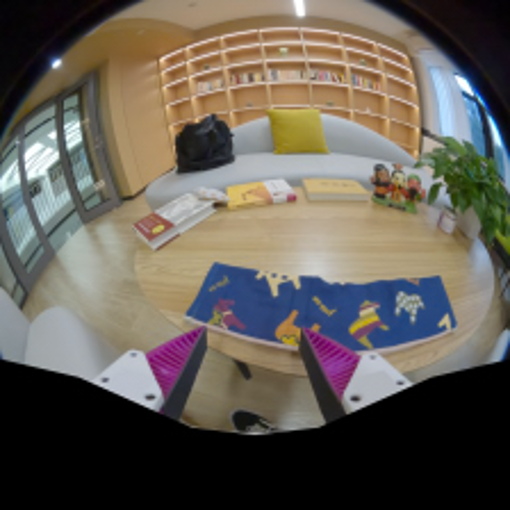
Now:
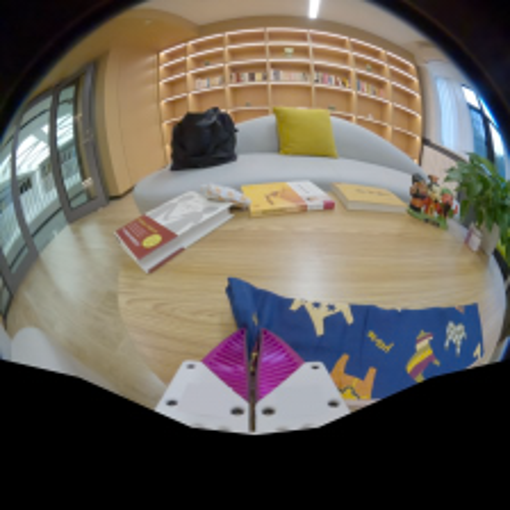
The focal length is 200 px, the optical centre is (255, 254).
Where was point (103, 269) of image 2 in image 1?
[119, 262]
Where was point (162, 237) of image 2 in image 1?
[165, 227]
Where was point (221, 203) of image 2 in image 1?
[207, 201]
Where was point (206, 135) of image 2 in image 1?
[204, 142]
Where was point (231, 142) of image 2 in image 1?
[227, 146]
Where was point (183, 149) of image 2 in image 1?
[185, 155]
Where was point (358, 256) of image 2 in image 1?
[301, 234]
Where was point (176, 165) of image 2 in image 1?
[181, 168]
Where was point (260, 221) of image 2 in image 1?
[235, 213]
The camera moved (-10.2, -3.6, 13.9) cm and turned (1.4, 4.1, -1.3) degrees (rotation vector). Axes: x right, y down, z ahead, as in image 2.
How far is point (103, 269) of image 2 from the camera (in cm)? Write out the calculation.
In image 1: (119, 262)
Lens distortion: too large to triangulate
Depth by eye ≈ 100.0 cm
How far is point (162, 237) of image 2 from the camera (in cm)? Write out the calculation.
In image 1: (165, 227)
Lens distortion: too large to triangulate
Depth by eye ≈ 31.2 cm
